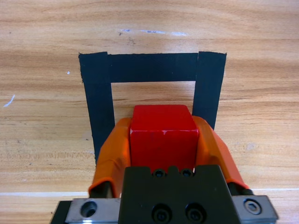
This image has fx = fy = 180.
Depth reading at pixel (291,46) (meters)? Answer in a sentence.
Answer:
Its depth is about 0.126 meters.
What's the distance to the black tape square at (152,67) from the camera position (meters)? Tell me briefly.
Answer:
0.130 meters.
Depth estimate for the red cube at (163,135), please. I need it in meters. Answer in a sentence.
Answer:
It's about 0.110 meters away.
